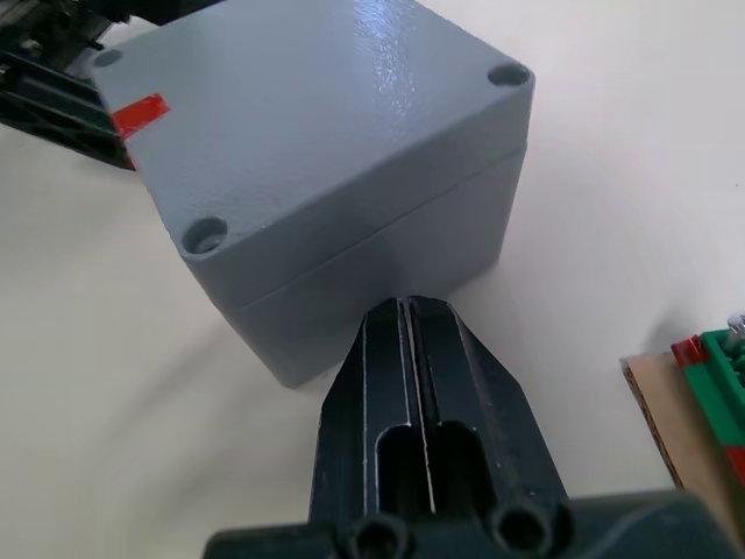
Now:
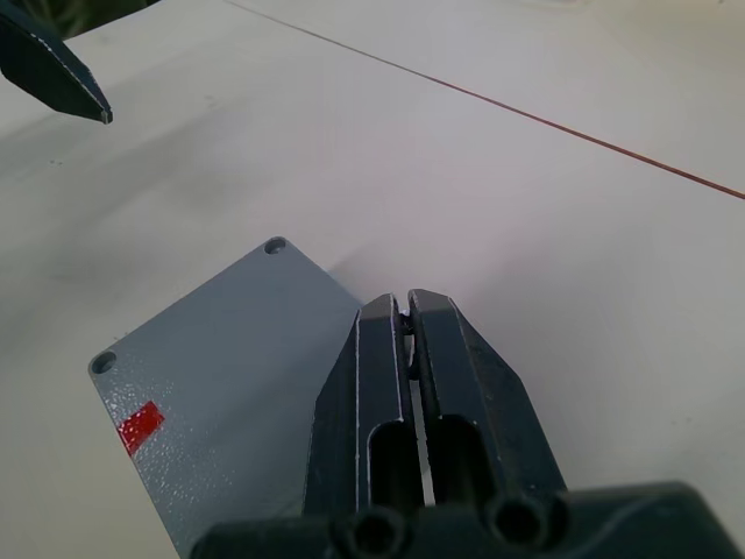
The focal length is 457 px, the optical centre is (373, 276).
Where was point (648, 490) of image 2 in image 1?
on the gripper
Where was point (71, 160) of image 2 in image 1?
out of view
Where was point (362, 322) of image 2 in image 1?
on the gripper
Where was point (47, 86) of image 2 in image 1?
out of view
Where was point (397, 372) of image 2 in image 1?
on the gripper
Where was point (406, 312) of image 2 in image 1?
on the gripper
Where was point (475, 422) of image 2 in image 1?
on the gripper
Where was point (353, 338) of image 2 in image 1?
on the gripper
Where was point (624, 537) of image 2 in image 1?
on the gripper
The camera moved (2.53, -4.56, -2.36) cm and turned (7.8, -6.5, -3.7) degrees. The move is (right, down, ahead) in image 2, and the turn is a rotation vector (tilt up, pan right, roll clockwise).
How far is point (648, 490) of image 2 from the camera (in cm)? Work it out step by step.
Same point in image 1: it moves with the camera, so can't triangulate
Estimated depth ≈ 5.1 cm
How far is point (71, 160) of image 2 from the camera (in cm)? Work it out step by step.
Same point in image 1: out of view, so can't triangulate
Estimated depth ≈ 29.6 cm
